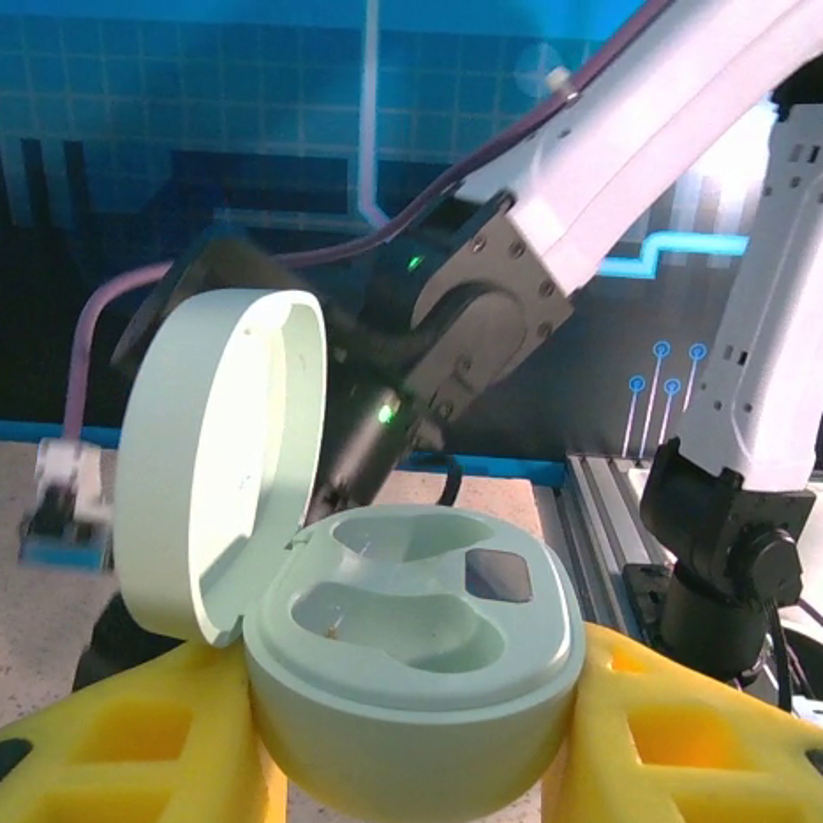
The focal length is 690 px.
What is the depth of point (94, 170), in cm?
67.9
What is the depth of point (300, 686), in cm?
6.6
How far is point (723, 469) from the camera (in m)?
0.38
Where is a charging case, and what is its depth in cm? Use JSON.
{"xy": [409, 633], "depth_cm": 7.9}
